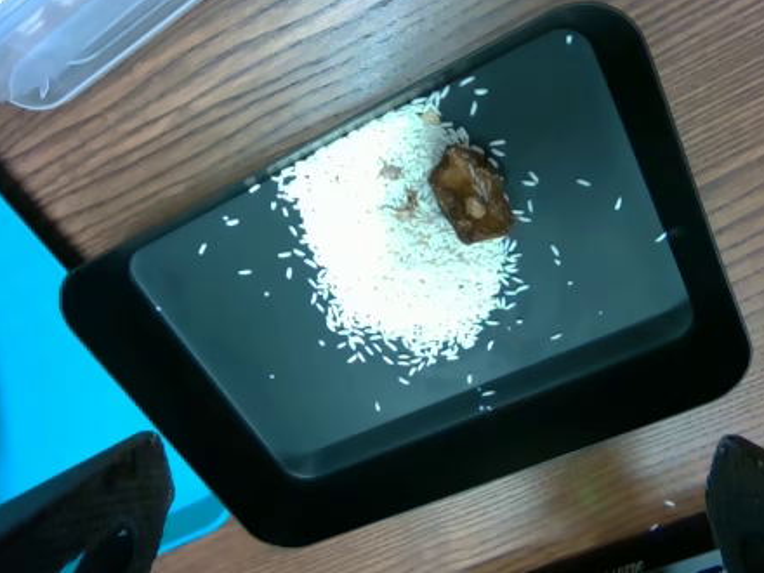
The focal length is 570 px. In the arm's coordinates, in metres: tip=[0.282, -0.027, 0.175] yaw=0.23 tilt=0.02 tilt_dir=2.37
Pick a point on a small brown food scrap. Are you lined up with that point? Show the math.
Small brown food scrap: at (466, 181)
Going straight down, the gripper lands at: (442, 188)
Offset right in the picture ≈ 0.010 m
Offset up in the picture ≈ 0.004 m
Picture right, in the arm's axes = (cos(yaw), sin(yaw)) = (cos(0.23), sin(0.23)) = (0.974, 0.228)
Picture up, in the arm's axes = (-sin(yaw), cos(yaw)) = (-0.228, 0.974)
Move = offset right × picture right + offset up × picture up = 0.010 × (0.974, 0.228) + 0.004 × (-0.228, 0.974) = (0.009, 0.006) m
New position = tip + move = (0.282, -0.027) + (0.009, 0.006) = (0.291, -0.021) m
Distance to move = √(0.009² + 0.006²) = 0.011 m
Lined up (within 0.02 m)? 0.011 < 0.02, so yes
